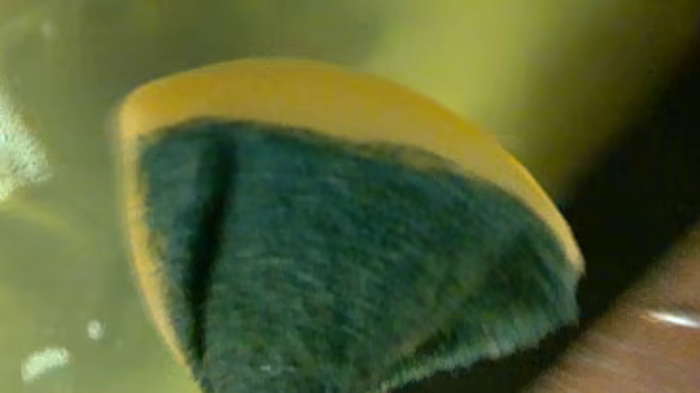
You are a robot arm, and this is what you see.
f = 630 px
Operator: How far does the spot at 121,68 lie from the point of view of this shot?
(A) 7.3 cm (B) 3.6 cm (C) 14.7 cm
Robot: C
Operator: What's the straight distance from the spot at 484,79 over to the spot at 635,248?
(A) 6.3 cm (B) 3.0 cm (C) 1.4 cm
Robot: A
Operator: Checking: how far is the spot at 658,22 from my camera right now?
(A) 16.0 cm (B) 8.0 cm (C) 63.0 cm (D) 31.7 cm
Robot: A
